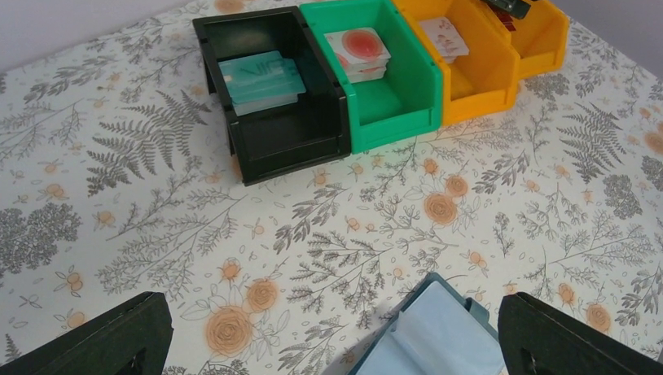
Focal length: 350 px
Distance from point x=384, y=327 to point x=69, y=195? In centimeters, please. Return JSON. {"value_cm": 33.4}
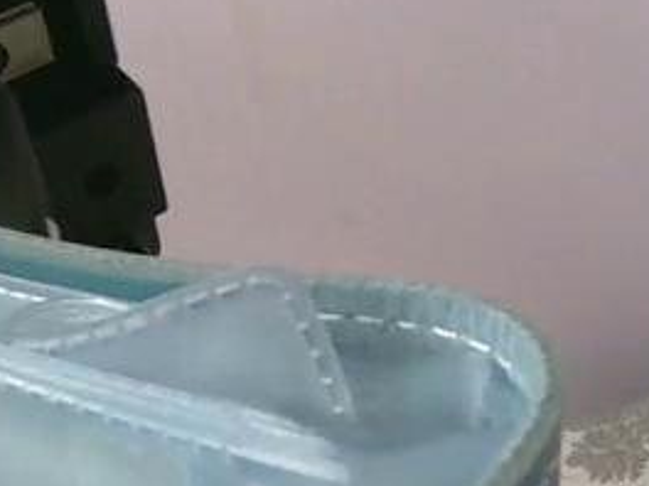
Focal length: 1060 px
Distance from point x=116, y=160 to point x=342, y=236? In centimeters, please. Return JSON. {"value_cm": 51.5}
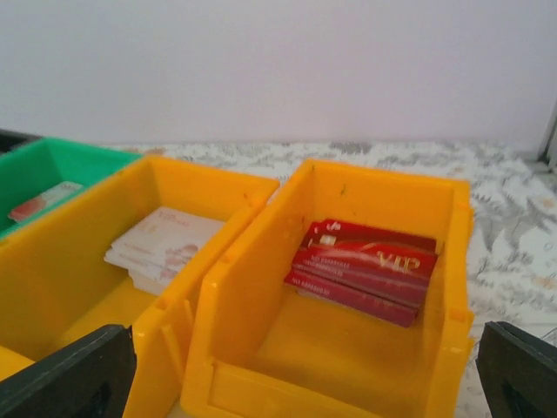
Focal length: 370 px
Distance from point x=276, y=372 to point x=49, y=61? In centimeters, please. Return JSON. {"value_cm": 48.4}
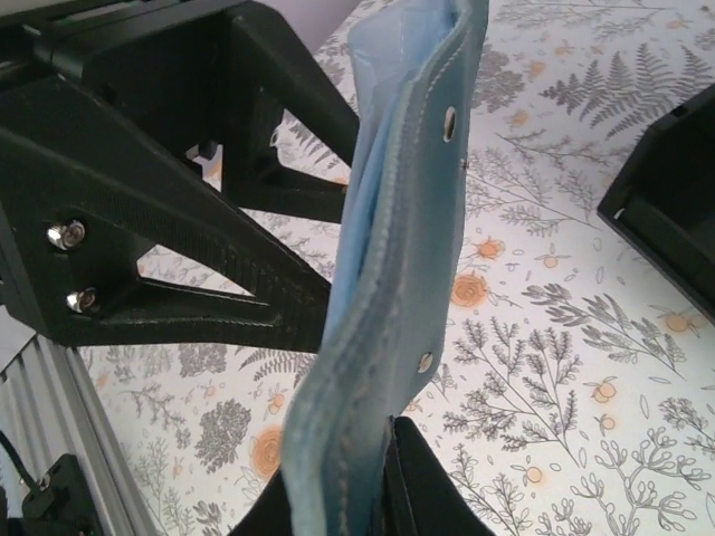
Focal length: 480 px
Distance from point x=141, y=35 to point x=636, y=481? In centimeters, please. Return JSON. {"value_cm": 31.7}
